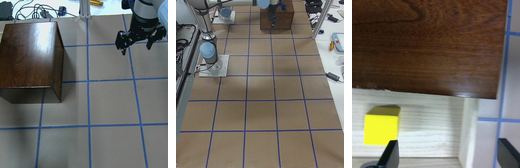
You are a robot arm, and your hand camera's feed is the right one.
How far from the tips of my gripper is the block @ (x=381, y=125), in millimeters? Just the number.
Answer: 139
